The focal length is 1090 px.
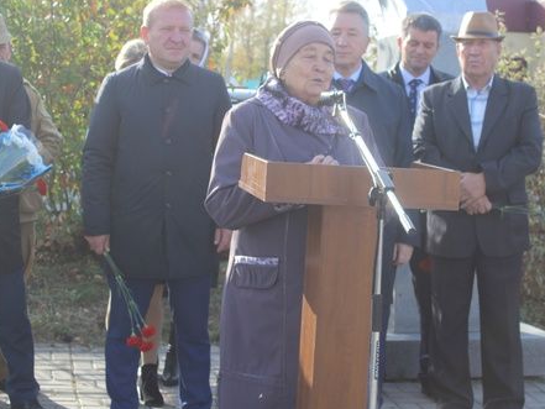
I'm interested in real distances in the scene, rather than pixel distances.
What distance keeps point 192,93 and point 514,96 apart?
1.80 m

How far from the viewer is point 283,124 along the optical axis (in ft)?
13.6

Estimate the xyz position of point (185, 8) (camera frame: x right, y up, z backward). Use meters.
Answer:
(-0.44, 1.00, -5.53)

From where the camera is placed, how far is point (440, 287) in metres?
6.07

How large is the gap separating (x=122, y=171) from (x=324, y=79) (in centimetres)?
168

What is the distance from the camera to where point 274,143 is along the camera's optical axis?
13.5 ft

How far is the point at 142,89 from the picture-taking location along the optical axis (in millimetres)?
5480

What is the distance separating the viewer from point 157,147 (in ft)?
17.9

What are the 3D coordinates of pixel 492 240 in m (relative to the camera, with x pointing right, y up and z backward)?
(1.20, -0.19, -5.89)

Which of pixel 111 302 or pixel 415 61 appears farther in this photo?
pixel 415 61

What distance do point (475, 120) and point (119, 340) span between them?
7.46ft

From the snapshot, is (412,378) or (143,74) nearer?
(143,74)

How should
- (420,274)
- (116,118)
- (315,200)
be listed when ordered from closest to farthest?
(315,200) < (116,118) < (420,274)

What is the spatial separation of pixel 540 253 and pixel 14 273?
5003 millimetres

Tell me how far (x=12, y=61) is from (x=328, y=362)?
6108 mm

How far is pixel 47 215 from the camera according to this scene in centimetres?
953

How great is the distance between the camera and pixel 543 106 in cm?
937

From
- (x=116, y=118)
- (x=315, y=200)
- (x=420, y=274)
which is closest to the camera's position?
(x=315, y=200)

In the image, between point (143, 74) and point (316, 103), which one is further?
point (143, 74)

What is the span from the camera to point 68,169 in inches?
365

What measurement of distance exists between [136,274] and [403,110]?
1.67 meters

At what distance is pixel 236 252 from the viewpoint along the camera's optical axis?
4.16 m

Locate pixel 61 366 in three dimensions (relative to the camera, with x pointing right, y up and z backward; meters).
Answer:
(-1.40, -1.07, -7.21)
